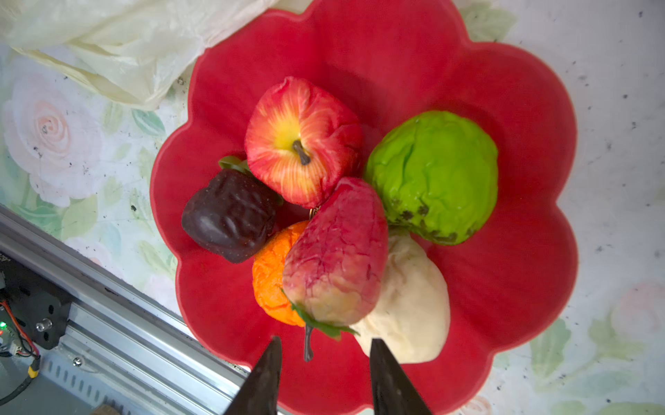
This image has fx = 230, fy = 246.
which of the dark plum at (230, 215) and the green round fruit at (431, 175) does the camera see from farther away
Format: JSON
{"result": "dark plum"}

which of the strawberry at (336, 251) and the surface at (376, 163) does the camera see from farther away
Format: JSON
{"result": "surface at (376, 163)"}

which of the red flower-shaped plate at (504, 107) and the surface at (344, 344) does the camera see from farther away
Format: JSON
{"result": "surface at (344, 344)"}

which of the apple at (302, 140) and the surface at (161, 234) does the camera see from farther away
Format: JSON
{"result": "surface at (161, 234)"}

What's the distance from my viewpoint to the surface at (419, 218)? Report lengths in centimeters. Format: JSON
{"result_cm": 11.6}

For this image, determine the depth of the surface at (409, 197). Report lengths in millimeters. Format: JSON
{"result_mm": 112}

